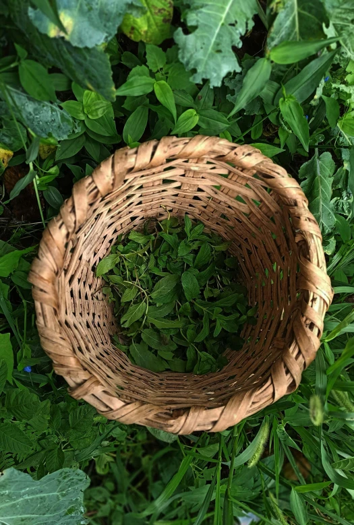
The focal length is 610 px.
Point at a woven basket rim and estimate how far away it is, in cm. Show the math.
Position in the image: (112, 184)
Edge pixels: (44, 235), (319, 335)
Apparent size = sqrt((319 - 44)^2 + (335 - 235)^2) = 293 px
True size ≈ 28.0 cm
Depth = focal length * true size / apparent size = 610 * 28.0 / 293 = 58.3 cm
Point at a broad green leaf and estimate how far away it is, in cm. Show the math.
Position in the image: (319, 189)
Edge pixels: (315, 153), (324, 232)
Apparent size = sqrt((324 - 315)^2 + (232 - 153)^2) = 80 px
True size ≈ 9.1 cm
Depth = focal length * true size / apparent size = 610 * 9.1 / 80 = 69.4 cm
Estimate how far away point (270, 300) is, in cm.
72.2
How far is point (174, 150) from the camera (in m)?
0.59
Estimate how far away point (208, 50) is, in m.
0.57
